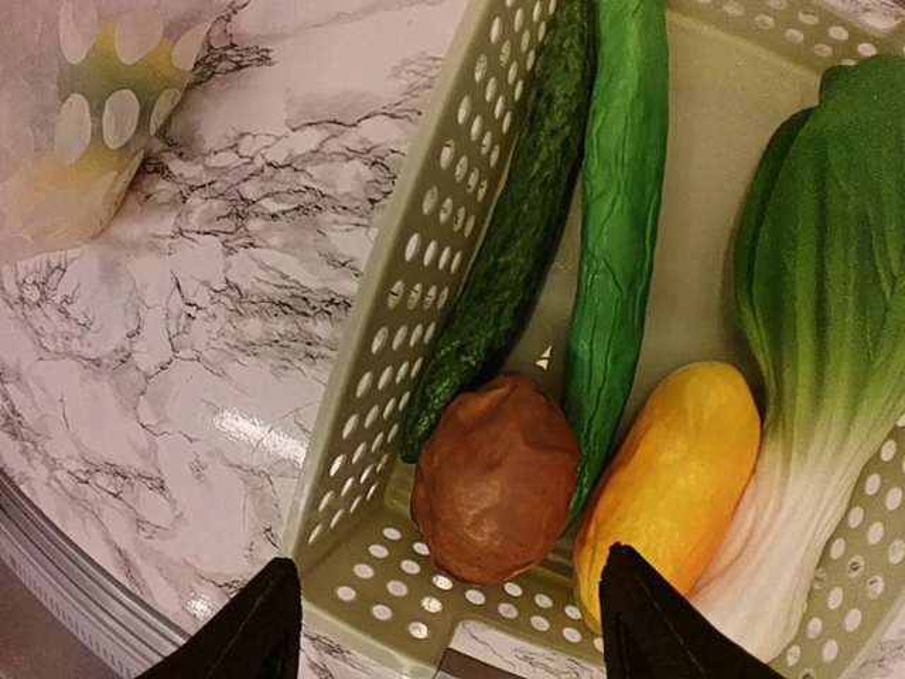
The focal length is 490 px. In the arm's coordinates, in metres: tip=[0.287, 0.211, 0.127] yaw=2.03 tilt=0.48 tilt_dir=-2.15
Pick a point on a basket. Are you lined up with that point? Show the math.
Basket: at (750, 57)
Spot straight below the gripper: (491, 490)
Offset right in the image ~ 0.116 m
Offset up in the image ~ 0.172 m
Image right, in the arm's axes = (cos(yaw), sin(yaw)) = (cos(2.03), sin(2.03)) = (-0.443, 0.896)
Image up, in the arm's axes = (-sin(yaw), cos(yaw)) = (-0.896, -0.443)
Move = offset right * image right + offset up * image up = 0.116 * (-0.443, 0.896) + 0.172 * (-0.896, -0.443) = (-0.206, 0.028) m
Goal = tip + move = (0.287, 0.211) + (-0.206, 0.028) = (0.081, 0.239) m
Length of the move = sqrt((-0.206)**2 + 0.028**2) = 0.208 m
Lined up (within 0.02 m)? 0.208 >= 0.02, so no
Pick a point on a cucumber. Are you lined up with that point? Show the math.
Cucumber: at (501, 290)
Spot straight below the gripper: (491, 490)
Offset right in the image ~ -0.001 m
Offset up in the image ~ 0.064 m
Image right, in the arm's axes = (cos(yaw), sin(yaw)) = (cos(2.03), sin(2.03)) = (-0.443, 0.896)
Image up, in the arm's axes = (-sin(yaw), cos(yaw)) = (-0.896, -0.443)
Move = offset right * image right + offset up * image up = -0.001 * (-0.443, 0.896) + 0.064 * (-0.896, -0.443) = (-0.057, -0.029) m
Goal = tip + move = (0.287, 0.211) + (-0.057, -0.029) = (0.230, 0.182) m
Length of the move = sqrt((-0.057)**2 + (-0.029)**2) = 0.064 m
Lined up (within 0.02 m)? 0.064 >= 0.02, so no
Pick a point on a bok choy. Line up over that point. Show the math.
Bok choy: at (822, 229)
Spot straight below the gripper: (491, 490)
Offset right in the image ~ 0.113 m
Offset up in the image ~ 0.084 m
Image right, in the arm's axes = (cos(yaw), sin(yaw)) = (cos(2.03), sin(2.03)) = (-0.443, 0.896)
Image up, in the arm's axes = (-sin(yaw), cos(yaw)) = (-0.896, -0.443)
Move = offset right * image right + offset up * image up = 0.113 * (-0.443, 0.896) + 0.084 * (-0.896, -0.443) = (-0.125, 0.064) m
Goal = tip + move = (0.287, 0.211) + (-0.125, 0.064) = (0.162, 0.275) m
Length of the move = sqrt((-0.125)**2 + 0.064**2) = 0.140 m
Lined up before moving (within 0.02 m)? 0.140 >= 0.02, so no
